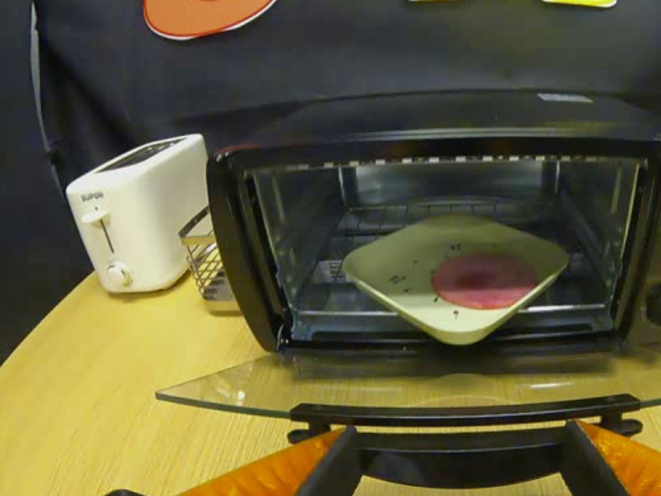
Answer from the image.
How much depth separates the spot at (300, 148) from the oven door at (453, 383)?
4.5 centimeters
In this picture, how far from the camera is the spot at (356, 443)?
13.6 centimeters
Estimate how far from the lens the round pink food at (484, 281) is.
27.3 centimeters
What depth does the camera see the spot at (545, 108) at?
24.9 centimeters
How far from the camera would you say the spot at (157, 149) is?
51.5 centimeters
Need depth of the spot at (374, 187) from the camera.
45.6 centimeters
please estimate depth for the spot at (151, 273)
44.0 centimeters
